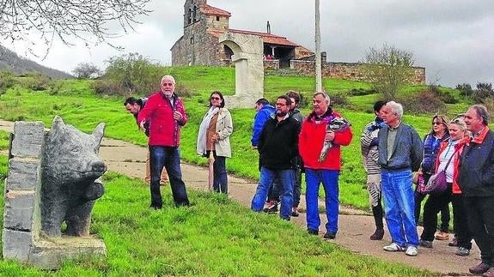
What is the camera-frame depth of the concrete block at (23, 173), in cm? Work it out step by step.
Opposite edges: (7, 174), (39, 173)
Real size across the view ≈ 28.2 cm
Apparent size = √((39 - 7)² + (174 - 173)²) = 32 px
Focal length ≈ 560 px
Depth = focal length × real size / apparent size = 560 × 28.2 / 32 = 493.5 cm
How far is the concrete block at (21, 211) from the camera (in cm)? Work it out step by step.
Opposite edges: (20, 190), (20, 230)
Real size across the view ≈ 35.3 cm
Apparent size = 230 - 190 = 40 px
Depth = focal length × real size / apparent size = 560 × 35.3 / 40 = 494.2 cm
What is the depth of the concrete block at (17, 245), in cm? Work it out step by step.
Opposite edges: (18, 230), (18, 261)
Real size across the view ≈ 27.5 cm
Apparent size = 261 - 230 = 31 px
Depth = focal length × real size / apparent size = 560 × 27.5 / 31 = 496.8 cm
